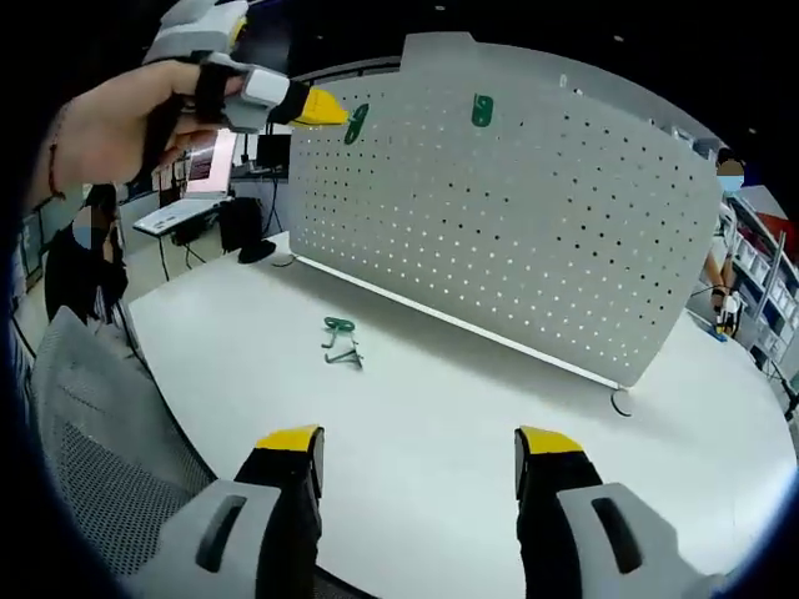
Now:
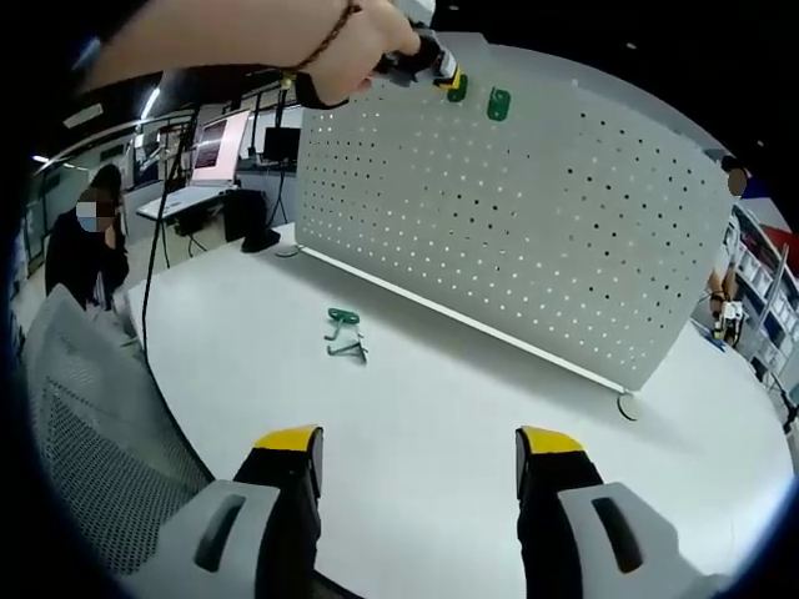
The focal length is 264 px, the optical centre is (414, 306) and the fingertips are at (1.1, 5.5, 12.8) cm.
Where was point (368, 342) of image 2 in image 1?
[364, 349]
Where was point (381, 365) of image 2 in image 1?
[378, 370]
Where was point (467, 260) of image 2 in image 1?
[457, 265]
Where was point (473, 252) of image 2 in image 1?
[463, 257]
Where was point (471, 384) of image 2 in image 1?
[466, 387]
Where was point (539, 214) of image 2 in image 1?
[527, 217]
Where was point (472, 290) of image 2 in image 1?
[464, 293]
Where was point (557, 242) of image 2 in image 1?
[545, 244]
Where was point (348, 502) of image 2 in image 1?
[350, 501]
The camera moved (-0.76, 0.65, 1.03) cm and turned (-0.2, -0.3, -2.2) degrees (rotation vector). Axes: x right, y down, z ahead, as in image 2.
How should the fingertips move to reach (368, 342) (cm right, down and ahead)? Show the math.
In image 1: (364, 349)
Lens distortion: small
With the camera's turn undone = (364, 349) rotated by (0.2, 0.3, 2.2) degrees = (364, 346)
Parallax in x = 364 − 368 = -4 px, too small to triangulate
Depth by eye ≈ 32.6 cm
Right of the camera ≈ -5.8 cm
Down from the camera ≈ 4.6 cm
Offset = (right, down, depth) − fingertips = (-5.8, 4.6, 32.6) − (1.1, 5.5, 12.8) = (-6.9, -0.9, 19.8) cm
Between the fingers? no
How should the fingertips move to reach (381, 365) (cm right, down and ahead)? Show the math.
In image 1: (378, 370)
Lens distortion: small
With the camera's turn undone = (378, 370) rotated by (0.2, 0.3, 2.2) degrees = (377, 368)
Parallax in x = 377 − 381 = -4 px, too small to triangulate
Depth by eye ≈ 29.9 cm
Right of the camera = (x − centre x) × depth ÷ focal length = (381 − 414) × 29.9 ÷ 264 = -3.7 cm
Down from the camera = (y − centre y) × depth ÷ focal length = (365 − 306) × 29.9 ÷ 264 = 6.7 cm
Offset = (right, down, depth) − fingertips = (-3.7, 6.7, 29.9) − (1.1, 5.5, 12.8) = (-4.8, 1.2, 17.1) cm
Between the fingers? no
